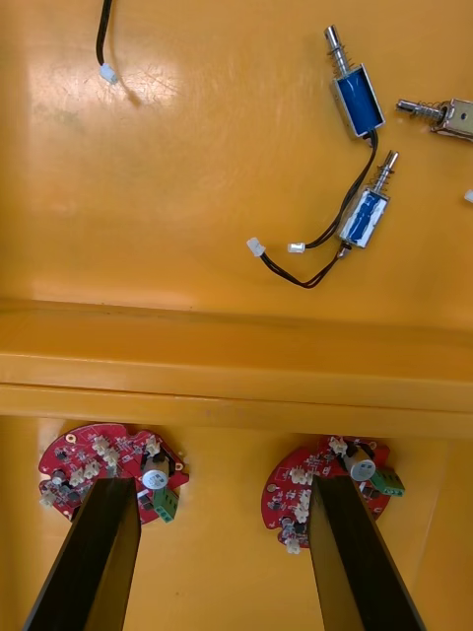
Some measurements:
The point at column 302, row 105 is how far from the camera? 19.9cm
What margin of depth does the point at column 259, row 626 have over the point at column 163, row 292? 7.0cm
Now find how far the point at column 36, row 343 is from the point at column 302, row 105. 17.6cm
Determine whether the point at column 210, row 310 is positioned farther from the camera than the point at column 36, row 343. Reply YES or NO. YES
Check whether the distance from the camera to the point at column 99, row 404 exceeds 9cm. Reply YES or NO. YES
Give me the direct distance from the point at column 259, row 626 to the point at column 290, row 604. 3.2cm
